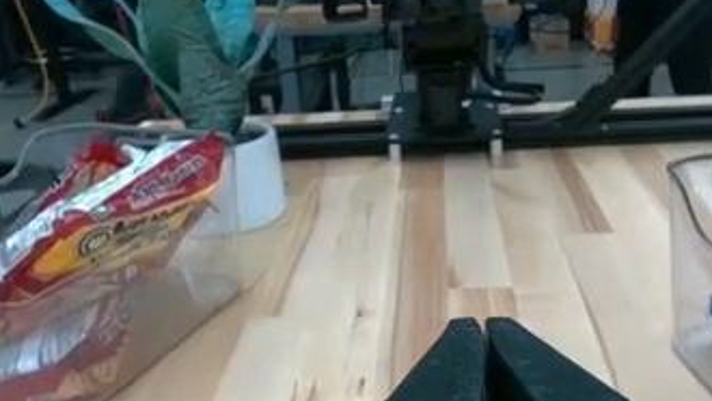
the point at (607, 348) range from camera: 41.8 centimeters
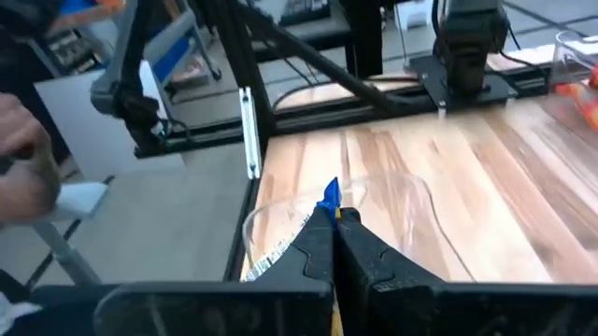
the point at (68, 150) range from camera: 226.4 centimeters
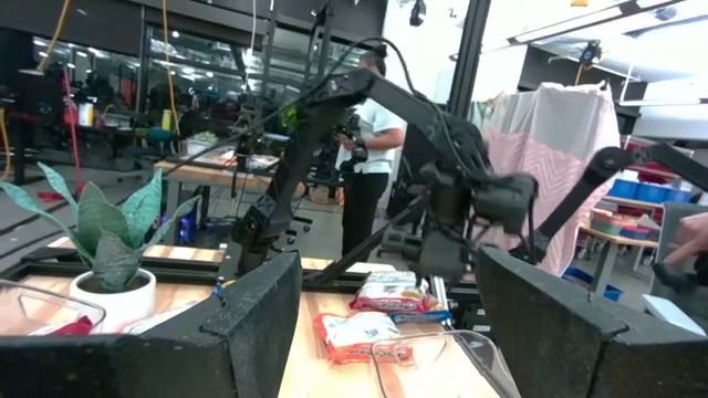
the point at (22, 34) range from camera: 335.5 centimeters
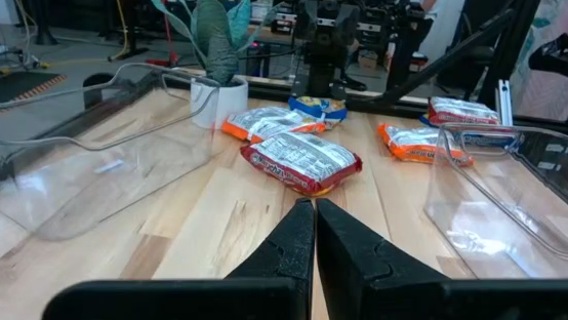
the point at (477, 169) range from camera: 57.6 centimeters
